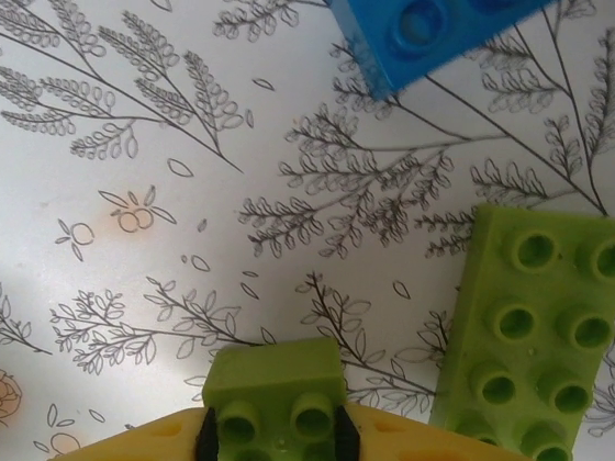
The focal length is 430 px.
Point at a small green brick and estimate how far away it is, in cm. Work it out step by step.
Position in the image: (275, 395)
Endpoints: (218, 431), (333, 418)
Size in the image = √((333 - 218)² + (431 - 418)²) = 116 px
True size ≈ 2.4 cm
Distance from the camera = focal length × true size / size in the image = 430 × 2.4 / 116 = 8.9 cm
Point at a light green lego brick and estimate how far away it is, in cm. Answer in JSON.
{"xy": [534, 328], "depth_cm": 9.0}
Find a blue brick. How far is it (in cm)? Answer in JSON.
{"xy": [402, 38], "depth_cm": 7.1}
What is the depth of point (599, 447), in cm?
11.2
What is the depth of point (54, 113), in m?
0.101
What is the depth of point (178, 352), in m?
0.114
